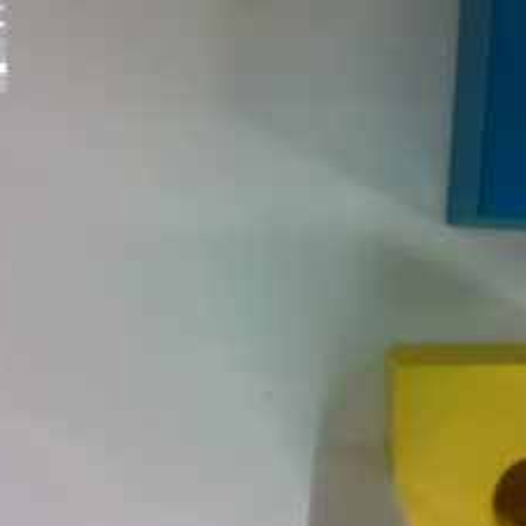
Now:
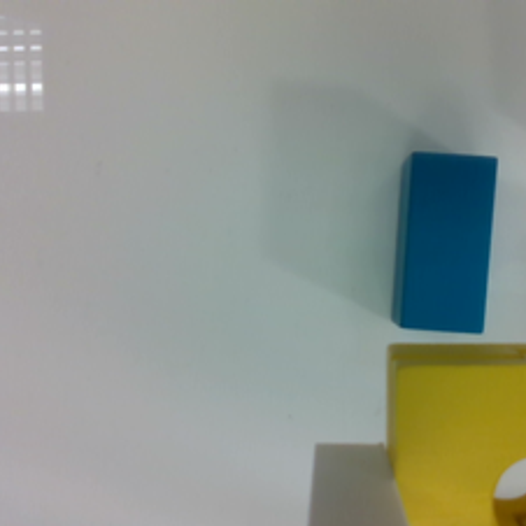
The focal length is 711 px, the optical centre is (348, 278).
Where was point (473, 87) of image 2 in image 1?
out of view
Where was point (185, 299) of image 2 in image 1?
[74, 183]
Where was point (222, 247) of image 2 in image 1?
[141, 90]
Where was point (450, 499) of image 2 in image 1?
moved
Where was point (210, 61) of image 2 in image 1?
out of view
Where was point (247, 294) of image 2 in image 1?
[188, 175]
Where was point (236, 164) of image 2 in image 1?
out of view
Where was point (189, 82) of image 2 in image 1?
out of view
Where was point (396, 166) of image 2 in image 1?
out of view
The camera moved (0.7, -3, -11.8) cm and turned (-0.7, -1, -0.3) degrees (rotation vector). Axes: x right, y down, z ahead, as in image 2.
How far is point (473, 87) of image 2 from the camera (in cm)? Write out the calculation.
In image 1: out of view, so can't triangulate
Estimated depth ≈ 26.3 cm
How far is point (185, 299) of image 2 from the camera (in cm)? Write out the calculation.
In image 1: (74, 183)
Lens distortion: small
Corrected for the turn = (74, 183) rotated by (0.7, 1, 0.3) degrees = (88, 173)
Disparity in y = 173 - 299 = -126 px
Pixels from centre = 173 - 278 = -105 px
Depth = (focal length * move down - pixels from centre * move ahead) / disparity = (711 * (-3) - (-105) * (-11.8)) / (-126) = (-2133 - 1239) / (-126) = -3372 / (-126) = 26.8 cm
